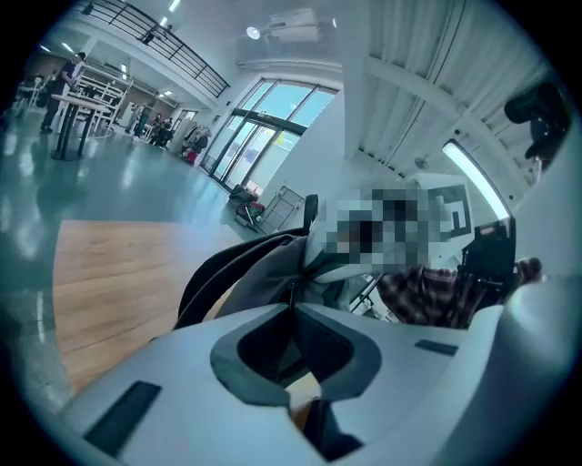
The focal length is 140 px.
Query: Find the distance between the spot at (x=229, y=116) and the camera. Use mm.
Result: 3971 mm
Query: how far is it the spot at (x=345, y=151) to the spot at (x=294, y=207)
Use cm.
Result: 164.2 cm
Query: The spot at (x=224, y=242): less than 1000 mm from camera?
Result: Yes
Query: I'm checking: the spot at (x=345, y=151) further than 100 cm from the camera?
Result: Yes
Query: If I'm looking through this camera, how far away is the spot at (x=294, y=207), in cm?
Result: 303.1 cm
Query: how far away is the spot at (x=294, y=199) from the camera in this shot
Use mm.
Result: 3037 mm
